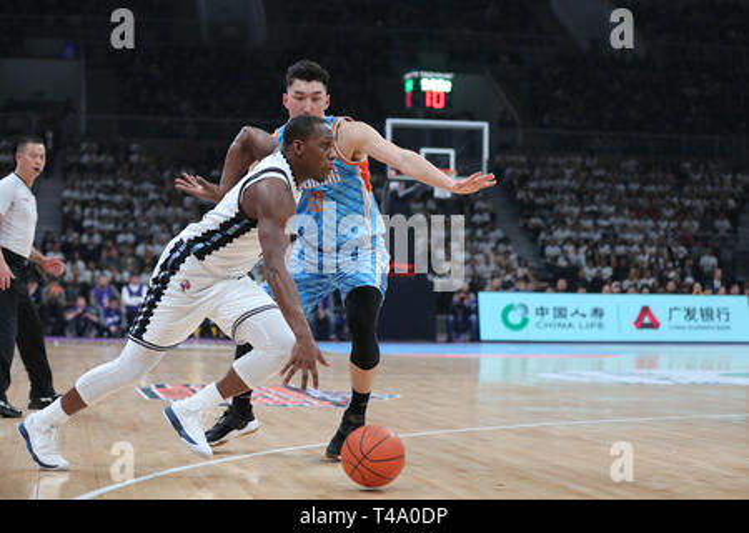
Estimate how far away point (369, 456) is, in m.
4.17
